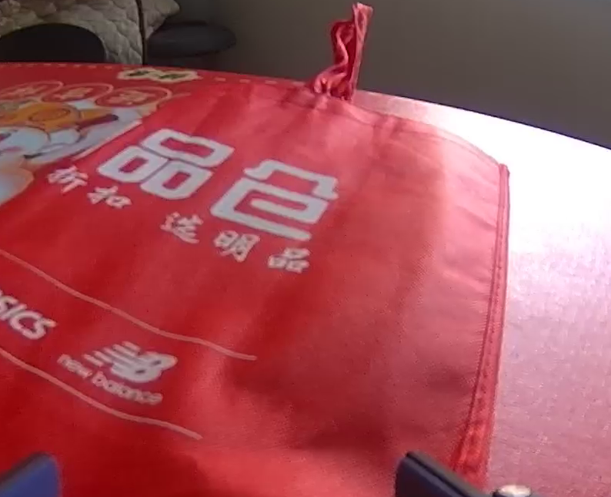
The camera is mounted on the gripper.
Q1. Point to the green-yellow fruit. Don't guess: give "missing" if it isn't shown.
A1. missing

Q2. need distance the shopping bag seen at [220, 297] to the surface at [474, 288]
Give it in cm. Roughly is fine. Don't guess: give "missing" if it isn't shown.
A2. 11 centimeters.

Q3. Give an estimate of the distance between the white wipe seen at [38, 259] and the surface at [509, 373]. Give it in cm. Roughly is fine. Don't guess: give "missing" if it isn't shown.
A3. missing

Q4. how far apart the surface at [499, 239] and the surface at [443, 484]
Give it in cm. Roughly is fine.
A4. 18 centimeters.

